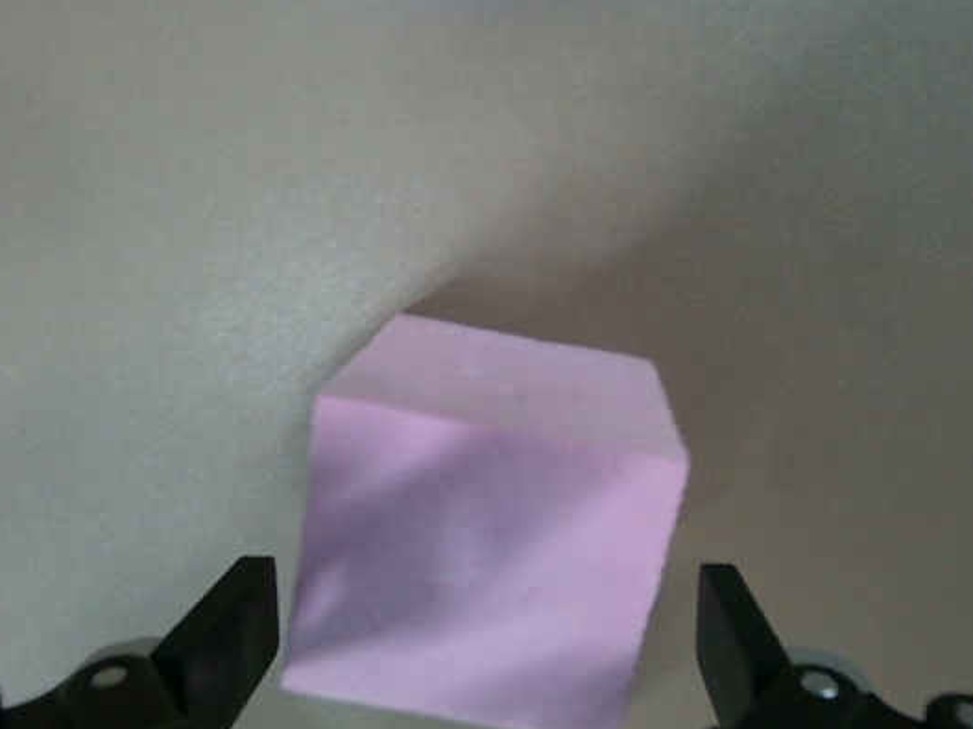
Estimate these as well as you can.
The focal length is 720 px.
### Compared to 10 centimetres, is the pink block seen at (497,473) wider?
no

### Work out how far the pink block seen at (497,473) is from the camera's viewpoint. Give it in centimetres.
Its depth is about 12.0 centimetres.

